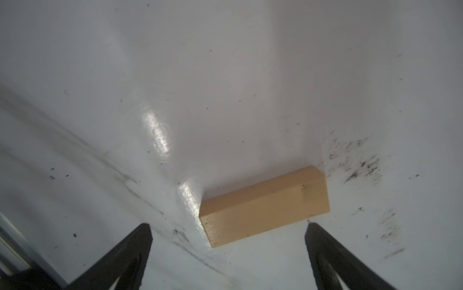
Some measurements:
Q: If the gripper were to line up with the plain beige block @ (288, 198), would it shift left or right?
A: Right, as far as I can tell.
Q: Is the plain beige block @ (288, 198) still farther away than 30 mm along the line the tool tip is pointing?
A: no
